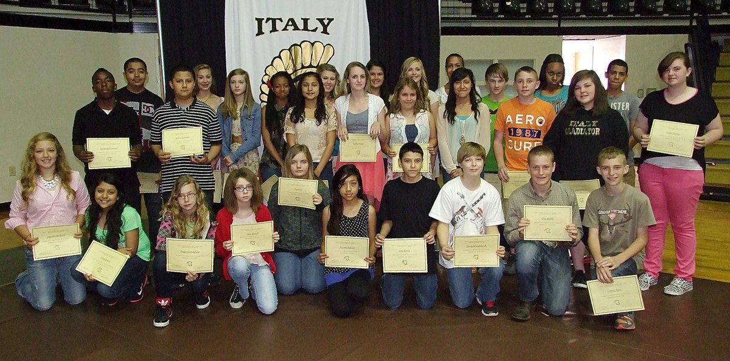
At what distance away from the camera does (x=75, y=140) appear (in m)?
4.22

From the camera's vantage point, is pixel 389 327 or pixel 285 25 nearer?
pixel 389 327

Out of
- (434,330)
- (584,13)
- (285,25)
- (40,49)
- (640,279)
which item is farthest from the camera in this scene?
(584,13)

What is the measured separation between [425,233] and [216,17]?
3.24 meters

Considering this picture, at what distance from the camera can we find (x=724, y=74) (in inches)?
340

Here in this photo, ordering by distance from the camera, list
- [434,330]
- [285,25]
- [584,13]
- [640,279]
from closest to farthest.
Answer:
[434,330] < [640,279] < [285,25] < [584,13]

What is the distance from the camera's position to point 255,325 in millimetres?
3295

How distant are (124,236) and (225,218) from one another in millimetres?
690

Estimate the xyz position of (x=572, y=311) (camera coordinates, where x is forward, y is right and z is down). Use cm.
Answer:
(343, 135, 85)

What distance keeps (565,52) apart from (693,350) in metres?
10.5

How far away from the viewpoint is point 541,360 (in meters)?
2.77

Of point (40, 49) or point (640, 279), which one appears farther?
point (40, 49)

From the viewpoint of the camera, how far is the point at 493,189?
140 inches

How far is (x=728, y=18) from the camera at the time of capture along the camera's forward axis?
9359 millimetres

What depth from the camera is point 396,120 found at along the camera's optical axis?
13.7 ft

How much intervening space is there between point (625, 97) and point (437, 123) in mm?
1563

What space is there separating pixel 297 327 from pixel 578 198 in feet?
6.89

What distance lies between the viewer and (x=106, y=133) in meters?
4.19

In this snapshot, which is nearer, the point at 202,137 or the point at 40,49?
the point at 202,137

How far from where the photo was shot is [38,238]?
3543mm

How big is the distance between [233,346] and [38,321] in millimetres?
1445

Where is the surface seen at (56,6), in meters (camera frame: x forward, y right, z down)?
(7.43, -4.36, -2.46)

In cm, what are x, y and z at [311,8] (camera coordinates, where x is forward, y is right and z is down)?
(533, -54, -174)
